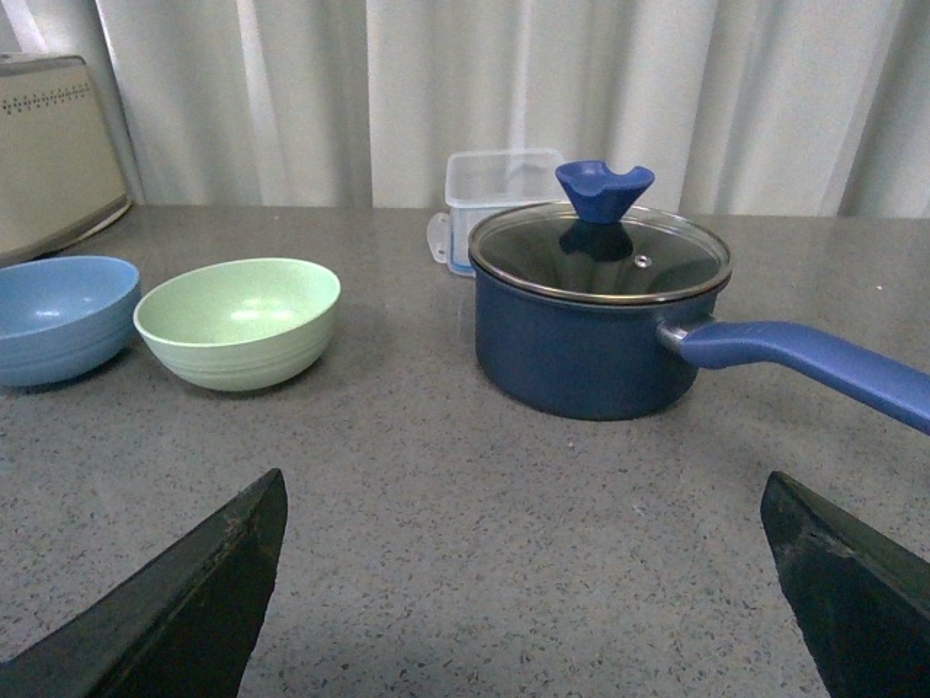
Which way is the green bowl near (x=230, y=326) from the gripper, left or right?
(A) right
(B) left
B
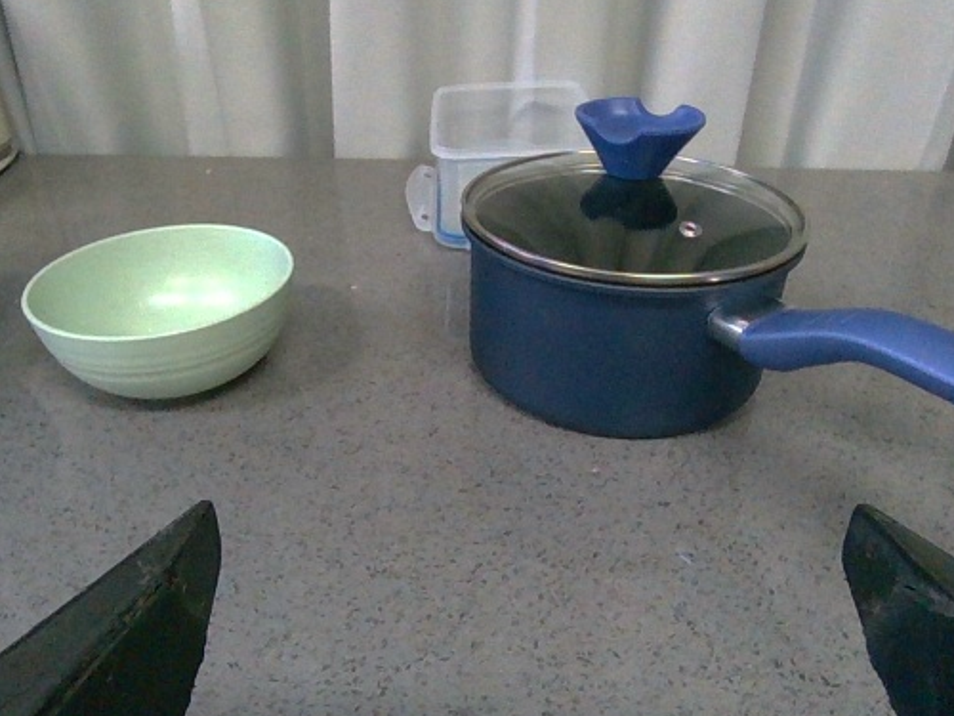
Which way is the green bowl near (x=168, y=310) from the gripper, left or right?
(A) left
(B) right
A
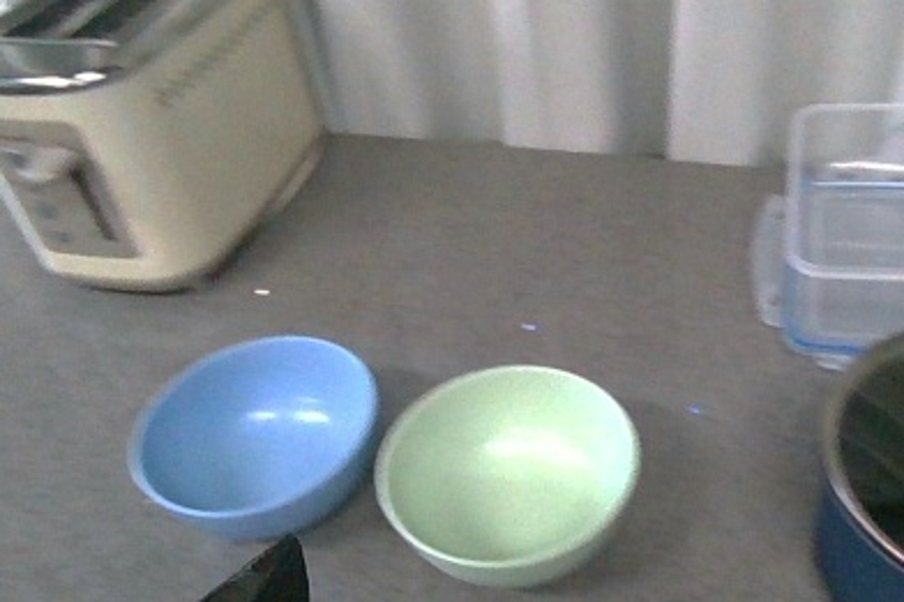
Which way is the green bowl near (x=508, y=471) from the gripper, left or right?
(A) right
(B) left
B
